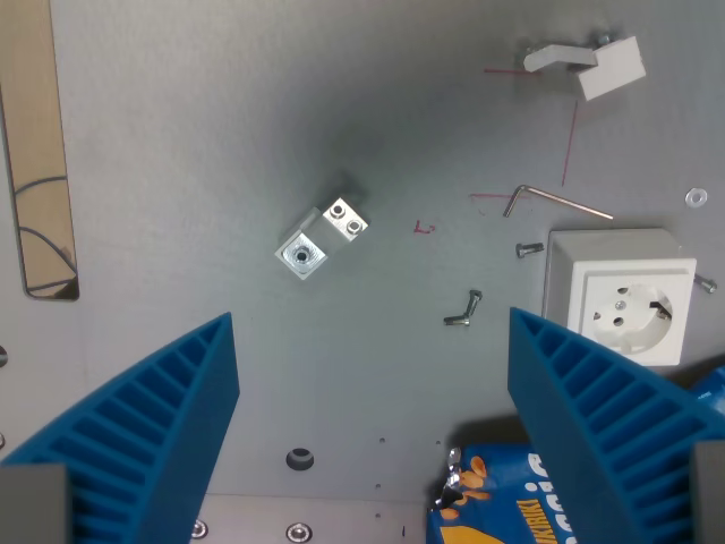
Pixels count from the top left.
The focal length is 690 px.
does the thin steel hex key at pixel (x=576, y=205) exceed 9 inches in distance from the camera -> Yes
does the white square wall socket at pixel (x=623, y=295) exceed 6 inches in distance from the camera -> Yes
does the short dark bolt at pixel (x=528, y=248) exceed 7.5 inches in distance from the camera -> Yes
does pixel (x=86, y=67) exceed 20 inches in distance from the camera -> No
